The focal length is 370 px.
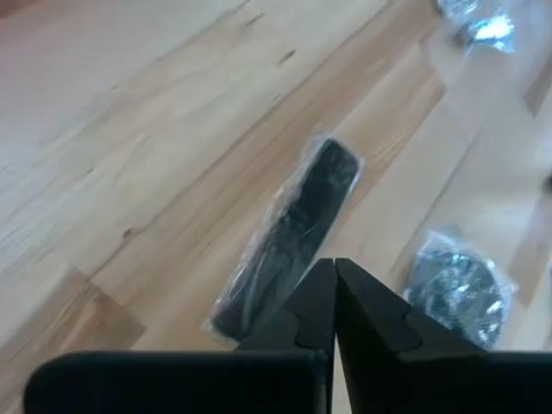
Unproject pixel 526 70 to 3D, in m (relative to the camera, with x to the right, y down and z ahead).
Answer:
(0.237, -0.130, 0.334)

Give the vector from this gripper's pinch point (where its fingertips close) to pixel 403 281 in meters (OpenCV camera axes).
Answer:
(0.062, 0.027, 0.123)

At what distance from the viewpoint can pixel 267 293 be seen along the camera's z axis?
191 millimetres

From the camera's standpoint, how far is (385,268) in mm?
227

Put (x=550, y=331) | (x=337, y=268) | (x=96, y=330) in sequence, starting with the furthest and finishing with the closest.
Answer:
(x=550, y=331) → (x=96, y=330) → (x=337, y=268)

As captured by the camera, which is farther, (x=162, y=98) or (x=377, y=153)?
(x=377, y=153)

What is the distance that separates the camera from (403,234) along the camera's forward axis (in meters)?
0.24

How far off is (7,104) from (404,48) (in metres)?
0.24

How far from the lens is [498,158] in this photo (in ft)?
0.97

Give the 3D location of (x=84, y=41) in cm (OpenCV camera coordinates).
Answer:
(-8.4, -7.3, 17.1)

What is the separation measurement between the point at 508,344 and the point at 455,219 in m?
0.11

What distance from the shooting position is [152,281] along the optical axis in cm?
16.9

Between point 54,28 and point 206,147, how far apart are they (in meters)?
0.08

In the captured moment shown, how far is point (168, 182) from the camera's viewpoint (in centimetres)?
17.8

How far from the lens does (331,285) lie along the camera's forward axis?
8.4 centimetres

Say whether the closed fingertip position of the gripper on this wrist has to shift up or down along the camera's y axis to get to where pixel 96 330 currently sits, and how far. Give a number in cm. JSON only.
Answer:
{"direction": "down", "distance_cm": 3.0}

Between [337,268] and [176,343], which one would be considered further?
[176,343]

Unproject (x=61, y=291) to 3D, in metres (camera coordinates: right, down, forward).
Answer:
(-0.085, 0.034, 0.154)

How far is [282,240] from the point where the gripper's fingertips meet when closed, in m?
0.09

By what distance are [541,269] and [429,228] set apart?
0.456 ft

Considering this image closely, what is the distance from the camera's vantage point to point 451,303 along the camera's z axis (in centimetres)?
23.7

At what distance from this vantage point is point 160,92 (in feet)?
0.60

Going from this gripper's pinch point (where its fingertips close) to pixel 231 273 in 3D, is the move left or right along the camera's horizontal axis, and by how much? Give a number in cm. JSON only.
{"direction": "left", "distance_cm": 4.0}

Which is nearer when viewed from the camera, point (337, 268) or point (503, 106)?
point (337, 268)

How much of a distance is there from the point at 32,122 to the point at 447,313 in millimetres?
247

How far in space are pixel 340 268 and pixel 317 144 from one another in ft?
0.44

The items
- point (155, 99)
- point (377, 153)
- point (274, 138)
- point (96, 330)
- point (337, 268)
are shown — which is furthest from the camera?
point (377, 153)
